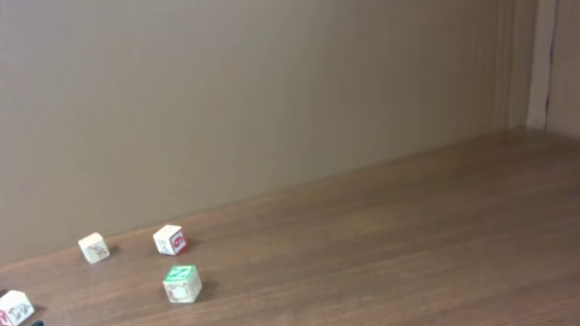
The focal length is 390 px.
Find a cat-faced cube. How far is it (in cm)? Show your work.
Location: (12, 308)
Endpoints: (3, 296), (22, 320)
Size in the image = √((22 - 3)² + (320 - 296)²) = 31 px
Physical size ≈ 3.8 cm
Depth = focal length × physical size / size in the image = 390 × 3.8 / 31 = 47.8 cm
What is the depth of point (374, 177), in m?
0.596
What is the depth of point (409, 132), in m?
0.629
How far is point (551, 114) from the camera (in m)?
0.597
